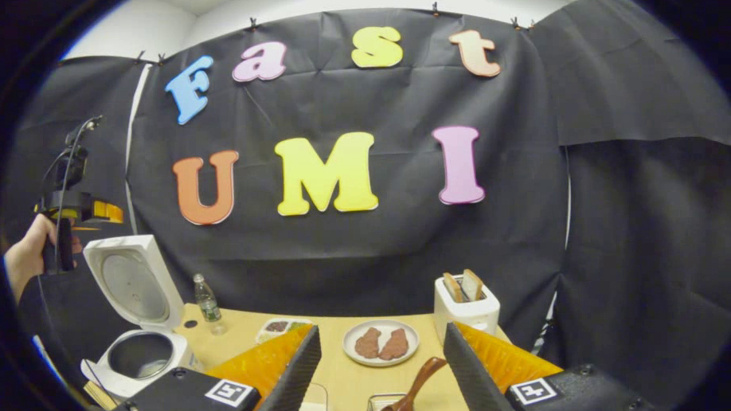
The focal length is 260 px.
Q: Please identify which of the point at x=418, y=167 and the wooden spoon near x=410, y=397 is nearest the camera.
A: wooden spoon near x=410, y=397
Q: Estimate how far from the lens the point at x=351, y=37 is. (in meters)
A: 0.897
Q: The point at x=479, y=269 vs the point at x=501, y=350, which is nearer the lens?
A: point at x=501, y=350
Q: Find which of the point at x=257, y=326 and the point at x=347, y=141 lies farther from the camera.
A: point at x=347, y=141
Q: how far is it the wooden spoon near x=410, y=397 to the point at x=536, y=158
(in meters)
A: 1.003
